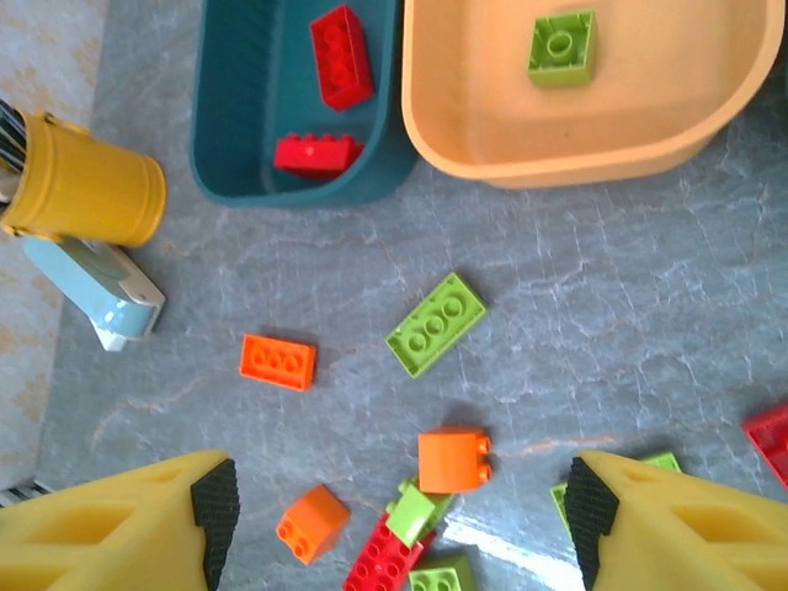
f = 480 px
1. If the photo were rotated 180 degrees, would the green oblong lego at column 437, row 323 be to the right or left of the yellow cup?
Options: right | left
left
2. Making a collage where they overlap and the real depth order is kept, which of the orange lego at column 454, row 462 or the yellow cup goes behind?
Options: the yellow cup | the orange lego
the yellow cup
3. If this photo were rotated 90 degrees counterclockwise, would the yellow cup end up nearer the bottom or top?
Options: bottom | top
bottom
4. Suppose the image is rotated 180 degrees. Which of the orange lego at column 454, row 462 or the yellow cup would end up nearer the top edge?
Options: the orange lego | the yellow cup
the orange lego
